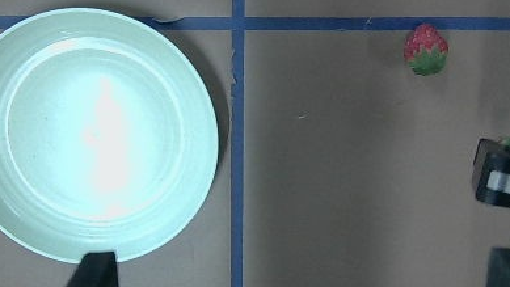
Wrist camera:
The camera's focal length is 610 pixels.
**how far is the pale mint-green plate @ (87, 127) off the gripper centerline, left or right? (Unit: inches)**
5.9 inches to the left.

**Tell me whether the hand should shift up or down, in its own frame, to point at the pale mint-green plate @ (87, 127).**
Down.

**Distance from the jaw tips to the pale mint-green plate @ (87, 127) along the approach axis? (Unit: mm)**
308 millimetres.

